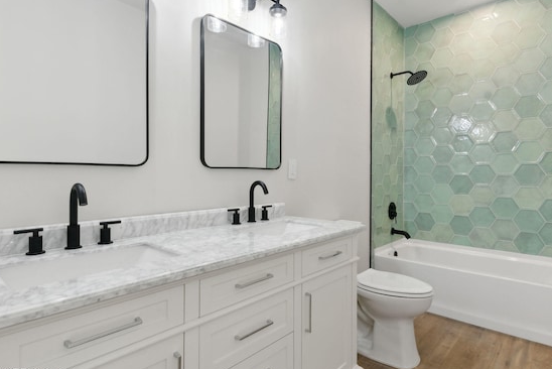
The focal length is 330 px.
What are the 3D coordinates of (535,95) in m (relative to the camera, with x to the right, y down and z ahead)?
(2.10, -0.72, 2.58)

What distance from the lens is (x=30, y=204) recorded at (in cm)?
113

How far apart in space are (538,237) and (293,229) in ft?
7.17

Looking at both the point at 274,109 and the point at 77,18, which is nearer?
the point at 77,18

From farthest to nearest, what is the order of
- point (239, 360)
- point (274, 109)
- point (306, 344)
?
point (274, 109)
point (306, 344)
point (239, 360)

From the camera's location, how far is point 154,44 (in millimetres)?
1407

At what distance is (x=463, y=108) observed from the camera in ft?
9.63

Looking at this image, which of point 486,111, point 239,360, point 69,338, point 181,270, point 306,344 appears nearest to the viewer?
point 69,338

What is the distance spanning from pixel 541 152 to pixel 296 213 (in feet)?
6.84

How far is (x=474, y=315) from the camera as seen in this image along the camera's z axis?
2.48 meters

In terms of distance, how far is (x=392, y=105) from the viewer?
10.3ft

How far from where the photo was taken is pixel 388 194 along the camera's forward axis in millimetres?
3092

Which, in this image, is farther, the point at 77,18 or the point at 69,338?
the point at 77,18

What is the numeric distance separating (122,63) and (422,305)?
2005 mm

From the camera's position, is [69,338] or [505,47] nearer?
[69,338]

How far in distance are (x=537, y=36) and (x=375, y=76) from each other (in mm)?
1293

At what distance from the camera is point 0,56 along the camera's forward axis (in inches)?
42.1

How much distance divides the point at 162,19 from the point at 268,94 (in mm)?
709

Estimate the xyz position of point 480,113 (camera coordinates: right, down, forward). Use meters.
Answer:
(1.82, -0.63, 2.84)

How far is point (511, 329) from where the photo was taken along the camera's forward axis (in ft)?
7.62

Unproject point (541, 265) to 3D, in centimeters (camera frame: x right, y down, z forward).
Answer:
(208, 64, 253)

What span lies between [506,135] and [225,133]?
2.44 meters

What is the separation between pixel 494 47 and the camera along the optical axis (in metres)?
2.77
